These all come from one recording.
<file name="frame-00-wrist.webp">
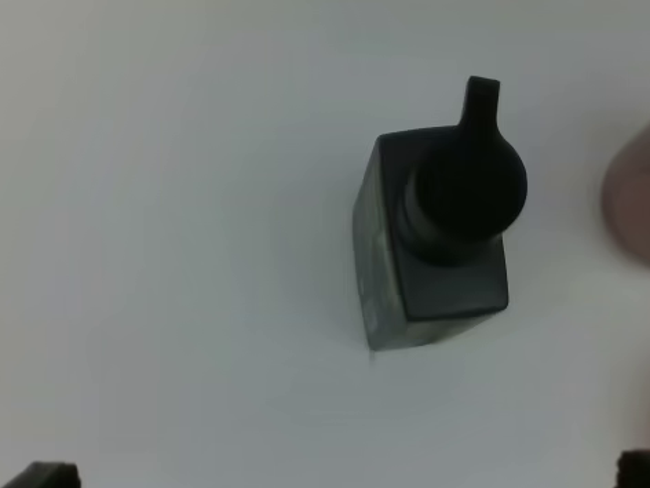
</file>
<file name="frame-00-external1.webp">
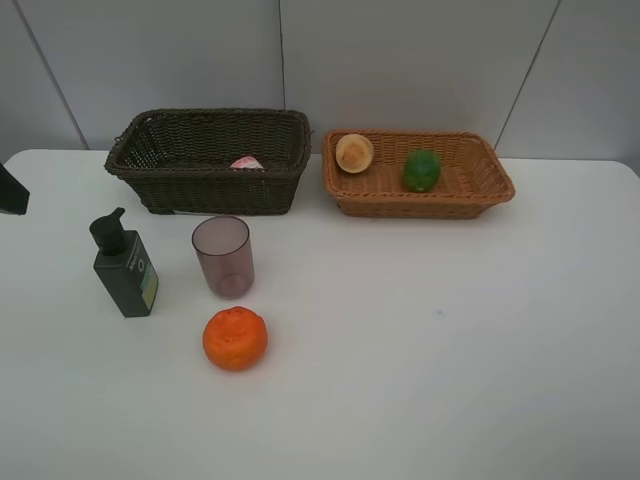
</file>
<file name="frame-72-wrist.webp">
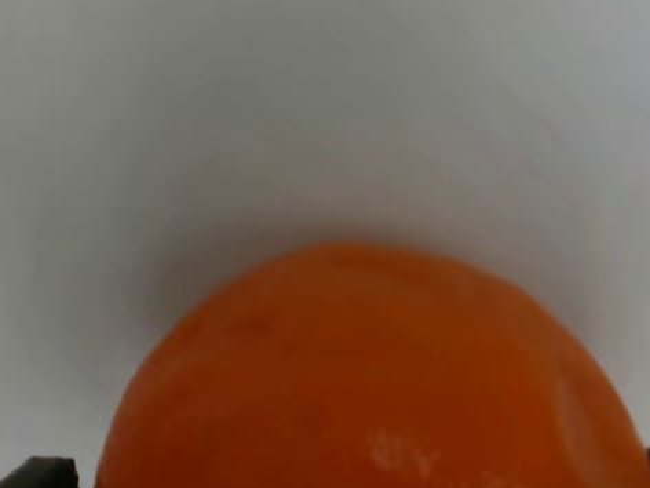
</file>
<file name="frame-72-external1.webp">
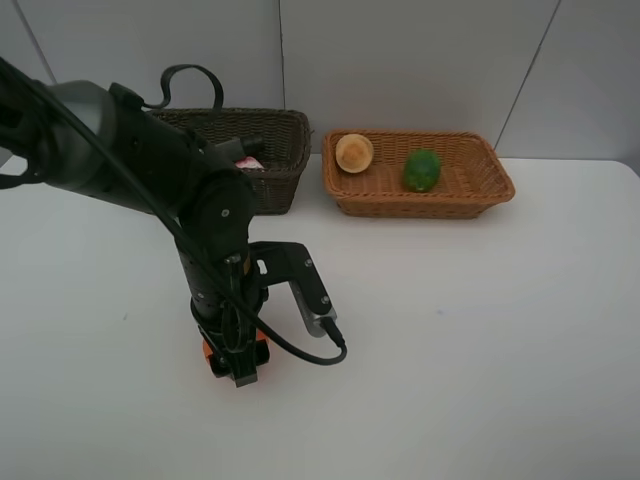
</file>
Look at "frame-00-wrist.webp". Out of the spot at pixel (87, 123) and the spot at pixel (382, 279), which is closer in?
The spot at pixel (382, 279)
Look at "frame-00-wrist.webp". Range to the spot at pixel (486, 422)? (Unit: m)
0.351 metres
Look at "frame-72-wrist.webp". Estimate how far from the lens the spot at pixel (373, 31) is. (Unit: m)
0.116 metres
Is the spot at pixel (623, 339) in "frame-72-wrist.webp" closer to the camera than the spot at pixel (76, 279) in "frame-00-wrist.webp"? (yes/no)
Yes
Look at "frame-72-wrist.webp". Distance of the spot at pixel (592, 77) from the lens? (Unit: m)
0.117 metres
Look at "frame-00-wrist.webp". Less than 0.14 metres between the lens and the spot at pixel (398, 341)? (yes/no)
No
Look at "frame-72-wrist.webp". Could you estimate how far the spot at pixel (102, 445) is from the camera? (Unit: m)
0.140 metres
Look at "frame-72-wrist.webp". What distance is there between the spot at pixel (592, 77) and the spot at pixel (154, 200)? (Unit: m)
0.065 metres
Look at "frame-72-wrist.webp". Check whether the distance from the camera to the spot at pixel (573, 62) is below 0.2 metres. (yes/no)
Yes
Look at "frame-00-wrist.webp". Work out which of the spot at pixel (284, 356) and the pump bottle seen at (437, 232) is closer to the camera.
The pump bottle seen at (437, 232)
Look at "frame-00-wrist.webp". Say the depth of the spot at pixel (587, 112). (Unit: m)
0.394 metres
